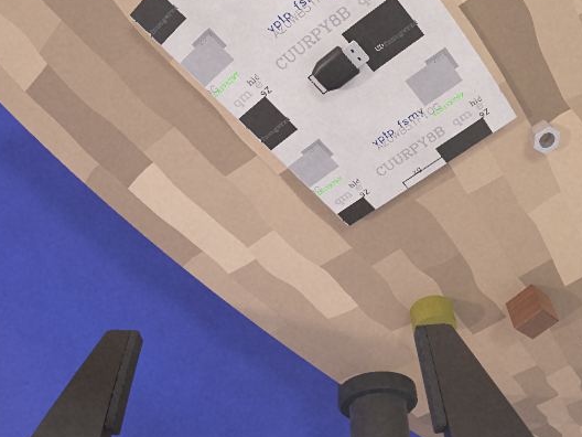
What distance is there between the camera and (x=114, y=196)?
34.2 centimetres

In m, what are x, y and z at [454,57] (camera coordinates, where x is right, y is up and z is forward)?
(0.095, 0.095, 0.245)

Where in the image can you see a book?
(293, 21)

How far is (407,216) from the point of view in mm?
335

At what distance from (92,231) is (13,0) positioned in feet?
1.262

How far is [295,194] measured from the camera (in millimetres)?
329

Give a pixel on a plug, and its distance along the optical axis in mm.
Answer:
(340, 66), 245 mm

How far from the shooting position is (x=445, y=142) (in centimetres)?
28.1

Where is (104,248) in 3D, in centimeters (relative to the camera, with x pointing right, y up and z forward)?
(-25.6, -4.1, 58.9)

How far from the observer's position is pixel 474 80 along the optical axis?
0.828 ft

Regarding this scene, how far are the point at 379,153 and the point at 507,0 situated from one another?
129 mm

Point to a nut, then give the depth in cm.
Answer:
(546,142), 28.1 cm

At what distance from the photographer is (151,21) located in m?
0.244

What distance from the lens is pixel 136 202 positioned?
34.3 cm

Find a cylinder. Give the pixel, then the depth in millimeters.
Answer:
[432, 311], 371 millimeters

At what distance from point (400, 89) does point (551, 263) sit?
0.730 ft

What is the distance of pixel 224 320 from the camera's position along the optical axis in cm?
71.4
